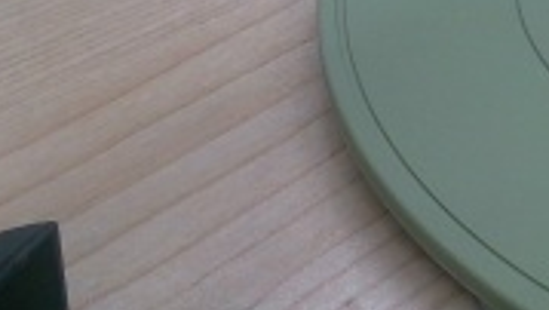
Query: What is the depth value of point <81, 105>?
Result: About 14.5 centimetres.
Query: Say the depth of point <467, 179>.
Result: About 10.0 centimetres.
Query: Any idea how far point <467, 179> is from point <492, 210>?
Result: About 0.6 centimetres.
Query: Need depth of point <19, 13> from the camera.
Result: About 16.2 centimetres.
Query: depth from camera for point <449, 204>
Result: About 9.9 centimetres.
